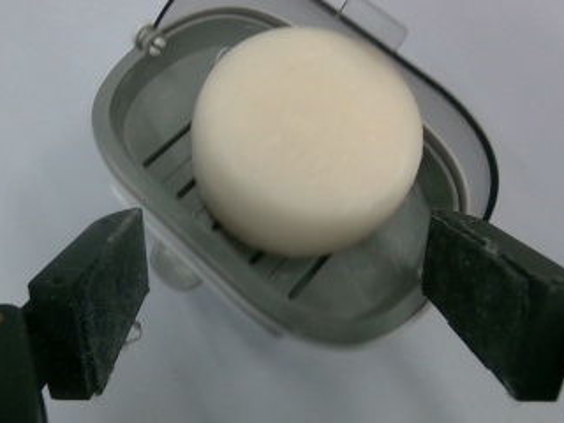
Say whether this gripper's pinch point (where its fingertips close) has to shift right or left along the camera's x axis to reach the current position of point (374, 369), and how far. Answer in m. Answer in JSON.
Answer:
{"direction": "right", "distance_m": 0.037}

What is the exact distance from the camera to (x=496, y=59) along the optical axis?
17.5 centimetres

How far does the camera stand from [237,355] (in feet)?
0.526

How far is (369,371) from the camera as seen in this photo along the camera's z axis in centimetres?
15.8

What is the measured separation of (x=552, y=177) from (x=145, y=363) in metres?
0.189

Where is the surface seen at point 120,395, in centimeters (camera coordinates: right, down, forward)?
(-7.0, 8.0, 16.0)

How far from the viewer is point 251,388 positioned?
15.8 cm

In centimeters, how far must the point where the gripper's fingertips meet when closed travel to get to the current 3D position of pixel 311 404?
8.3

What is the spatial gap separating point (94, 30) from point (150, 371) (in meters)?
0.169

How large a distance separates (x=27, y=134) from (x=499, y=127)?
0.722 feet

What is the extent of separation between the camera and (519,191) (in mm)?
166

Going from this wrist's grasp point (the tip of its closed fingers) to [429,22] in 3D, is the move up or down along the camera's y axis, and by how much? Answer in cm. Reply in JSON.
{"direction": "up", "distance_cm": 9.5}

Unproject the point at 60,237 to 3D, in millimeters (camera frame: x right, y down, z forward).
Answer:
(-104, 12, 172)

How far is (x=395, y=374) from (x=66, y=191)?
0.168 metres

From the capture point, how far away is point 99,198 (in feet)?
0.570

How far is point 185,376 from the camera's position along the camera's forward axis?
160 mm

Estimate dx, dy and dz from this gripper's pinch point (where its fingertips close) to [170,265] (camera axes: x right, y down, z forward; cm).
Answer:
(-5.1, 1.5, 5.4)

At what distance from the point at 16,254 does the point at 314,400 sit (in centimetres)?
15.1

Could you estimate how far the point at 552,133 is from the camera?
0.169 m

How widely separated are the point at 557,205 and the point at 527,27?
0.262 feet

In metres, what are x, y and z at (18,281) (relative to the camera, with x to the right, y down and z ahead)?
(-0.123, 0.033, 0.169)

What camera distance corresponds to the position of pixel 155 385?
0.160m
